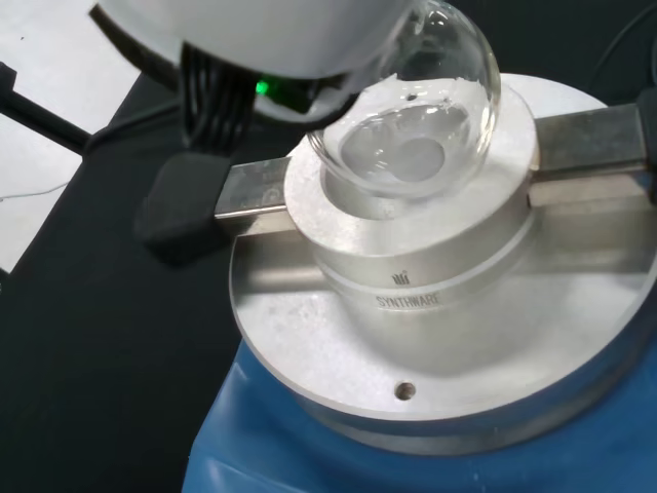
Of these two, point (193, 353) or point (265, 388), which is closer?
point (265, 388)

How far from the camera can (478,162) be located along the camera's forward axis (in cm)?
16.8

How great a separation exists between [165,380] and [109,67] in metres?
1.917

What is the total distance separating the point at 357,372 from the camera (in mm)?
179

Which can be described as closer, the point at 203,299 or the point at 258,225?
the point at 258,225

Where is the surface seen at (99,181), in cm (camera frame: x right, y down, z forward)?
(-16.7, -4.8, 45.4)

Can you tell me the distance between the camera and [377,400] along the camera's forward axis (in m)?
0.172

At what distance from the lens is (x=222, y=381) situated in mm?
306

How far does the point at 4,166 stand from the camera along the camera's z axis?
1987 mm

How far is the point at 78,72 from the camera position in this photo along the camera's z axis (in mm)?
2057

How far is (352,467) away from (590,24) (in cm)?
31.4

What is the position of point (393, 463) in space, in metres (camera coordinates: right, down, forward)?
(0.019, 0.066, 0.193)

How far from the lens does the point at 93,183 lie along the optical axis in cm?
45.4

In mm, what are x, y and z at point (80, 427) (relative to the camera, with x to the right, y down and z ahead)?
(-126, 91, 318)

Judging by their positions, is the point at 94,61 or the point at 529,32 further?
the point at 94,61

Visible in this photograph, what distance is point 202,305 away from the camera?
342mm

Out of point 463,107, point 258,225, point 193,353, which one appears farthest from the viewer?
point 193,353

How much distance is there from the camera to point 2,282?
0.418m

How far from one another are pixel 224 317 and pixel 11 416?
126 millimetres

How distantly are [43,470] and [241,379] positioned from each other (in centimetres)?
14.7

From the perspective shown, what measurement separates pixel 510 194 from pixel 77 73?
2151 millimetres

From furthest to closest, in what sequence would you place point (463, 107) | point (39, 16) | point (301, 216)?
point (39, 16)
point (301, 216)
point (463, 107)

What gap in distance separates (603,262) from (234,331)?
0.198 metres
